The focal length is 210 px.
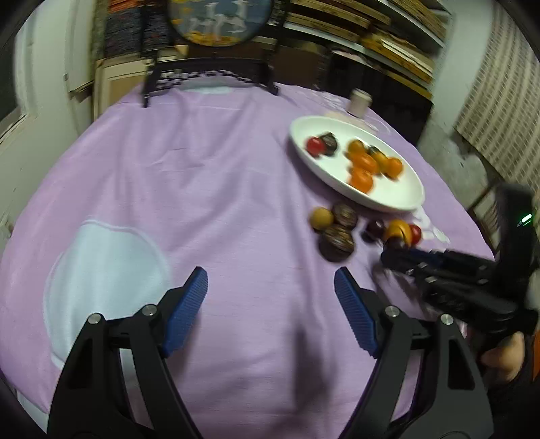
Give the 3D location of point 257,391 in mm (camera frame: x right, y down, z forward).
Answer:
(-9, 120, 103)

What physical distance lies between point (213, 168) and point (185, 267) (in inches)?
5.49

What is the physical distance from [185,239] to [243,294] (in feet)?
0.233

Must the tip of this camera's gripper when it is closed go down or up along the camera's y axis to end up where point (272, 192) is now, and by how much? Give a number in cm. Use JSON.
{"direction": "up", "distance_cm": 6.1}

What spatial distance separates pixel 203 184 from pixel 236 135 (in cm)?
13.0

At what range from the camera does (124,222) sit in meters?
0.171

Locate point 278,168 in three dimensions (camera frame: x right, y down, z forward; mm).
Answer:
(12, -64, 280)

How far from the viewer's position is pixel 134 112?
1.132 ft

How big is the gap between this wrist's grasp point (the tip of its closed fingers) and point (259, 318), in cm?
4.8

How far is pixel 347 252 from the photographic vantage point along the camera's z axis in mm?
189

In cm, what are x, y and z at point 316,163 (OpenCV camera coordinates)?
(5.8, -6.2, 24.6)

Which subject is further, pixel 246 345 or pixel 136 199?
pixel 136 199

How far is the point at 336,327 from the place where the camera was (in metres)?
0.150

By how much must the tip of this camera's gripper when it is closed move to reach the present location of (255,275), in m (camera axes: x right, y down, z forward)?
(-0.012, 0.016, 0.040)

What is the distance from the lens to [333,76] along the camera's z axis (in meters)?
1.020

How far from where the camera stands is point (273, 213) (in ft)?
0.727

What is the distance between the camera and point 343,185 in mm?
234

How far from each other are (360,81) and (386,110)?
30.0 cm

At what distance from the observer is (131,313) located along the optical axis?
119 mm

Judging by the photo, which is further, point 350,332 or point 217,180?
point 217,180

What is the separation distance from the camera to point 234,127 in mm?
334

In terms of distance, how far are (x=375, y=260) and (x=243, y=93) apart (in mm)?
530

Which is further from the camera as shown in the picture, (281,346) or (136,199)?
(136,199)

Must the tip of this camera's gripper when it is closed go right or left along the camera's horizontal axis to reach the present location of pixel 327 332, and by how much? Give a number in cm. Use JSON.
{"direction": "right", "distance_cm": 4.7}

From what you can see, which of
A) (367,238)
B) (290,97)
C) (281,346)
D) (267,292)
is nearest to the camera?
(281,346)

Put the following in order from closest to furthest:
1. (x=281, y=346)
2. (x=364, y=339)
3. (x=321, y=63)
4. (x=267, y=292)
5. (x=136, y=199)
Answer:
(x=364, y=339)
(x=281, y=346)
(x=267, y=292)
(x=136, y=199)
(x=321, y=63)

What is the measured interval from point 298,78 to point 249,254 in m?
1.276
